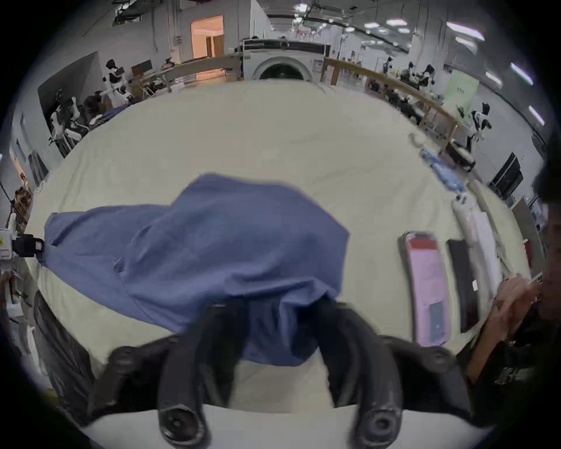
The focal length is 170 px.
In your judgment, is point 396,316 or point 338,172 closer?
point 396,316

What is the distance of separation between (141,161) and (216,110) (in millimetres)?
249

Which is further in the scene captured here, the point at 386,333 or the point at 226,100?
the point at 226,100

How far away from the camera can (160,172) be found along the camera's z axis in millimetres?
226

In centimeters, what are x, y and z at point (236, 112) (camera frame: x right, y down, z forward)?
(-11.1, -28.6, 35.4)

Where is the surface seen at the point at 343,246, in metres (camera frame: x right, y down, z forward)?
(0.071, 0.025, 0.178)

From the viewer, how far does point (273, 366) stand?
115 millimetres

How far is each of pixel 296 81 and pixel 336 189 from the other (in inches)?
32.24

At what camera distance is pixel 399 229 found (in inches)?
7.89

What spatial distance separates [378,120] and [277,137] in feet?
1.318

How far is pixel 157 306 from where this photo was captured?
148 mm

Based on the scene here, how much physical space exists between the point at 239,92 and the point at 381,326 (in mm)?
747

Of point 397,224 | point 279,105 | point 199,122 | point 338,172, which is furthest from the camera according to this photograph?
point 279,105

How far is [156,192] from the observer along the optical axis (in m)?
0.203

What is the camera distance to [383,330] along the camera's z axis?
132 mm

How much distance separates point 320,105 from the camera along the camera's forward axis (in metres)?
0.416

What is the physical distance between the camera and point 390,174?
26.3 centimetres

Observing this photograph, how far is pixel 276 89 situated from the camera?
20.06 inches

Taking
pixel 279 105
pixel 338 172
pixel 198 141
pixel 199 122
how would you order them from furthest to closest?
pixel 279 105
pixel 199 122
pixel 198 141
pixel 338 172

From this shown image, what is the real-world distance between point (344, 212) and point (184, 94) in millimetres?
898

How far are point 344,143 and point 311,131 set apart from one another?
0.073 meters

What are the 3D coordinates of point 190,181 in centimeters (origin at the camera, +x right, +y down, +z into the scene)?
(-13.1, -6.4, 21.7)

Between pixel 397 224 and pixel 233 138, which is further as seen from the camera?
pixel 233 138
